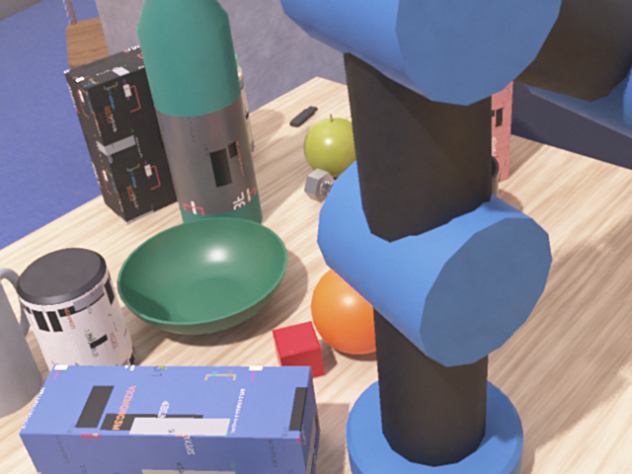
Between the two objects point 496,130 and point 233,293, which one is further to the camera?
point 496,130

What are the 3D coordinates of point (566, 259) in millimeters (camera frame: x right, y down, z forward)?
(245, 22, 768)

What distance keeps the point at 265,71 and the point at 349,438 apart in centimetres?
182.5

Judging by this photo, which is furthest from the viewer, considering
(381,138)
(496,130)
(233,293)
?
(496,130)

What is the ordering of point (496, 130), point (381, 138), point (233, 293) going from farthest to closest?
point (496, 130) → point (233, 293) → point (381, 138)

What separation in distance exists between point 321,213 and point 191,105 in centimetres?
30.8

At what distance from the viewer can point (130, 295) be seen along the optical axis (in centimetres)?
74.1

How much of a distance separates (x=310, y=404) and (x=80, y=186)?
239.4 centimetres

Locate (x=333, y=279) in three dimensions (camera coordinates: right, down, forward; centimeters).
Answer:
(1.5, 3.6, 66.2)

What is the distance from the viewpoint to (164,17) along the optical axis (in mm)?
709

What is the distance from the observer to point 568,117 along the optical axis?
1012 millimetres

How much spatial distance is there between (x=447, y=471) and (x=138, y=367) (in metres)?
0.242

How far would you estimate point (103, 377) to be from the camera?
0.594 meters

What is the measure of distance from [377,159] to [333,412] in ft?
0.964

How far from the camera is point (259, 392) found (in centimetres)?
56.6

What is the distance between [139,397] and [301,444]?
128mm

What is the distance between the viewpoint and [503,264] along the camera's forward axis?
43.7 cm

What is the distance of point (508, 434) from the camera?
0.560m

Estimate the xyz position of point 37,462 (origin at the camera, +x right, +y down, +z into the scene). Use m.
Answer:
(-0.205, 0.165, 0.576)

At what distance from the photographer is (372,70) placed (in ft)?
1.240

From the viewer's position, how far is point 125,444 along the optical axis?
553 millimetres

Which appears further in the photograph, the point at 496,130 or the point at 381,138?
the point at 496,130
